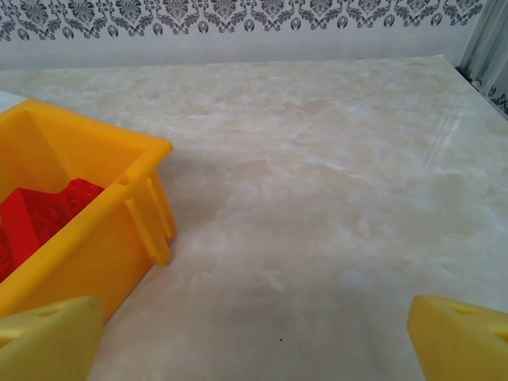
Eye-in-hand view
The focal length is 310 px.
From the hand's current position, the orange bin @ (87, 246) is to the left.
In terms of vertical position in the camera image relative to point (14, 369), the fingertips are further up.
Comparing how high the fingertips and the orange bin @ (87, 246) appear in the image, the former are lower.
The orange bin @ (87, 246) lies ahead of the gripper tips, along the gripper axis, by 48 mm.
